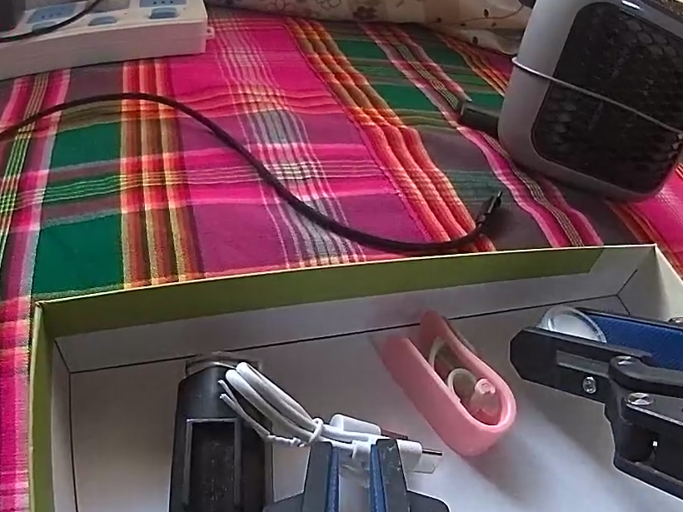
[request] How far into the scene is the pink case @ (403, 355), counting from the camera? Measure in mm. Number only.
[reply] 162
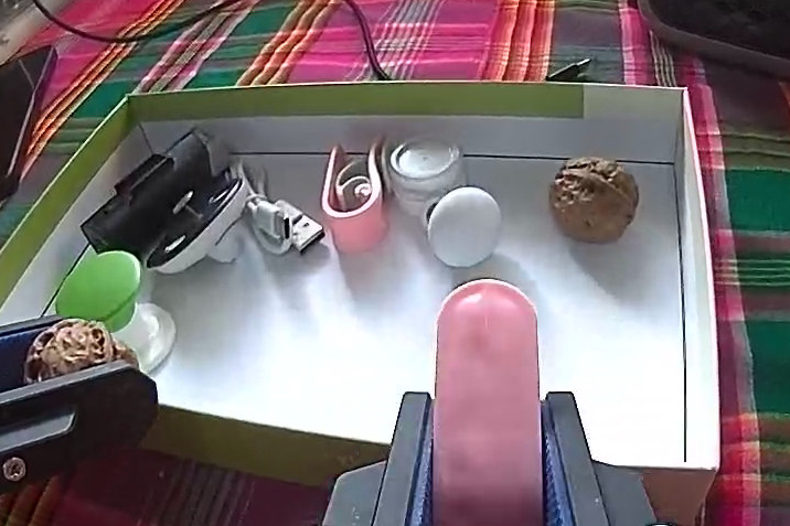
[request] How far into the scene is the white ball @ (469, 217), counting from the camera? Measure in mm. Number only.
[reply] 216
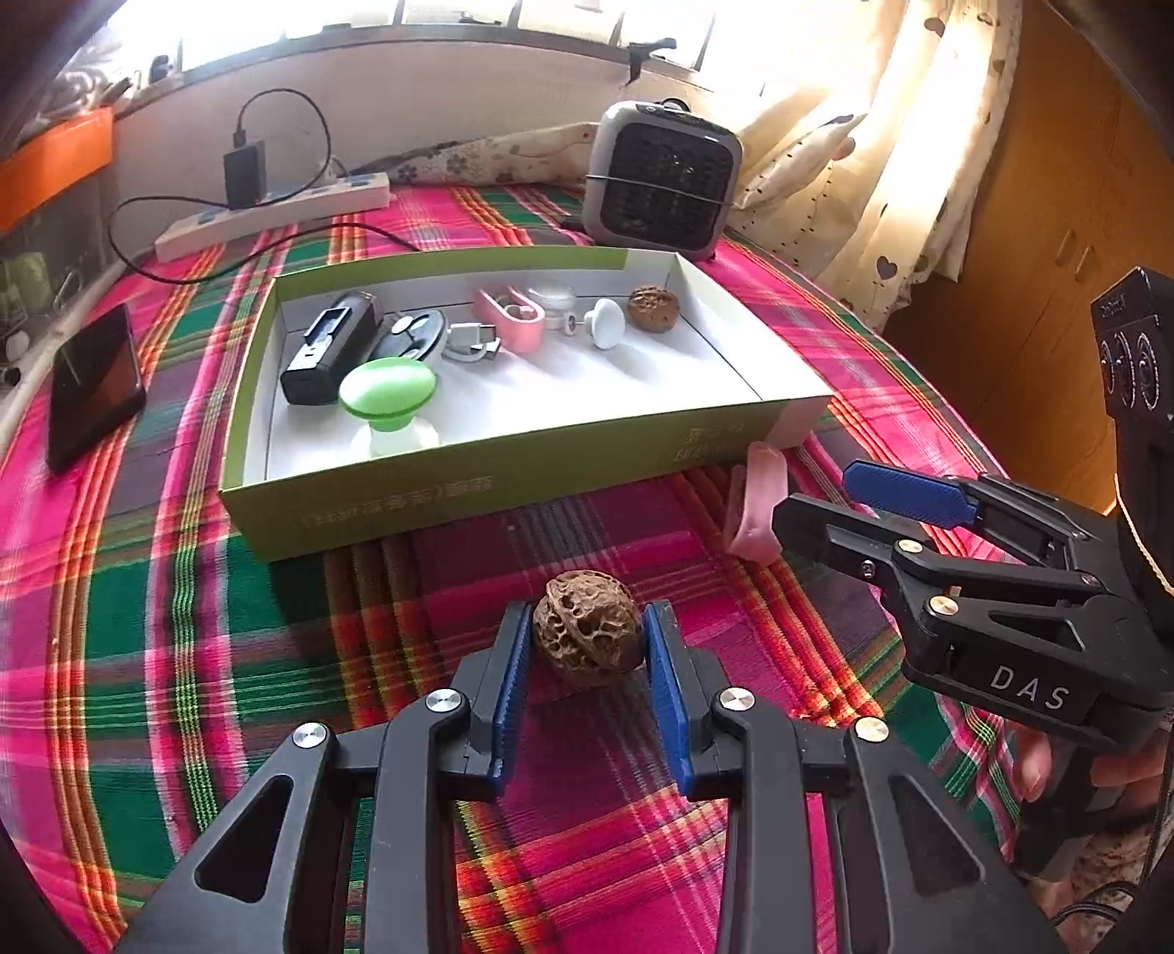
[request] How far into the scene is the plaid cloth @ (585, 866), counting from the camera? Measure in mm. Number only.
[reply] 88
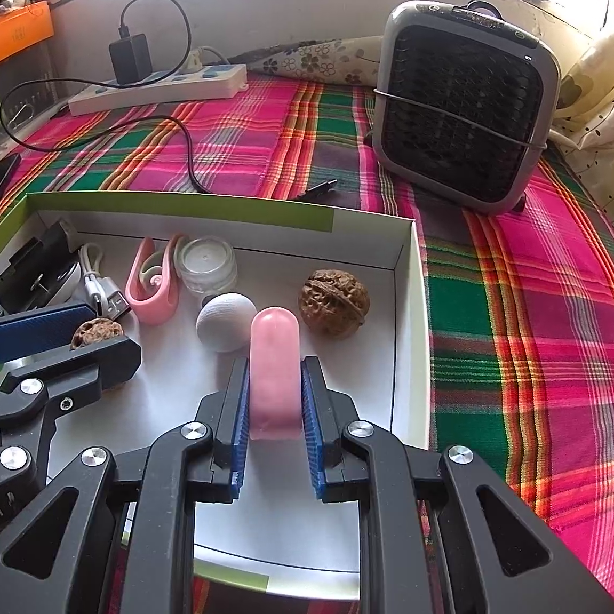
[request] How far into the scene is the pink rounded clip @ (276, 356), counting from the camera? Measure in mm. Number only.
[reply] 111
